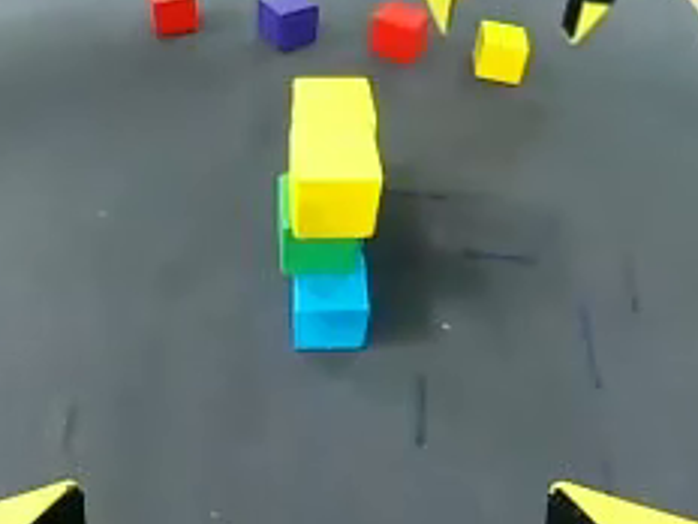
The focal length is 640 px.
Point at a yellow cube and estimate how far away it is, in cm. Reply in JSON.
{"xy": [335, 173], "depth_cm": 21.4}
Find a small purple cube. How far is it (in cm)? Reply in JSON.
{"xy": [290, 13], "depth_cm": 39.0}
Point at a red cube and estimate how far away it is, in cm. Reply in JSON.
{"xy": [176, 4], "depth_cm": 40.3}
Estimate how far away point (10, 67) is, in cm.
39.2
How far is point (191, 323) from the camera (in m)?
0.278
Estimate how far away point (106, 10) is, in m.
0.440
